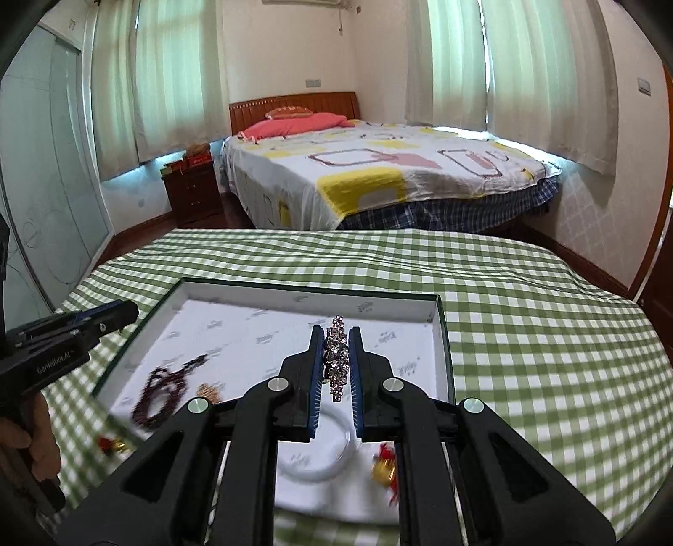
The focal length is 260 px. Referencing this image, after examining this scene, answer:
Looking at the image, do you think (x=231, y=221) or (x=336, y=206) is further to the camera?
(x=231, y=221)

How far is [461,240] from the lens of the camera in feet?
1.41

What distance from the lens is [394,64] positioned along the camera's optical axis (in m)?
1.74

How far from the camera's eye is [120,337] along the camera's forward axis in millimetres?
266

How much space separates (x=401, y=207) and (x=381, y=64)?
7.342 ft

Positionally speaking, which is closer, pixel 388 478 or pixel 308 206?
pixel 388 478

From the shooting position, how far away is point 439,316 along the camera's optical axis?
0.24 m

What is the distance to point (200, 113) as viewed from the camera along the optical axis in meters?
1.76

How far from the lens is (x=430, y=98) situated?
4.971ft

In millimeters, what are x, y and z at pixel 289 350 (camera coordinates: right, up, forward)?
(-47, -80, 250)

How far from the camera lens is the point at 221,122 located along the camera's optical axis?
6.087ft

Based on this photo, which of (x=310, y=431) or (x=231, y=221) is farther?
(x=231, y=221)

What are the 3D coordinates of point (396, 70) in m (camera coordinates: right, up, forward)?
(0.530, 1.802, 1.766)

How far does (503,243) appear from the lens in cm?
41.1

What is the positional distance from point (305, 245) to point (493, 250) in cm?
33.8

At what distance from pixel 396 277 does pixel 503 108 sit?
5.138ft

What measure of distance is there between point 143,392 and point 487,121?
1978 millimetres

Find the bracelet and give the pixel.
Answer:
(336,360)
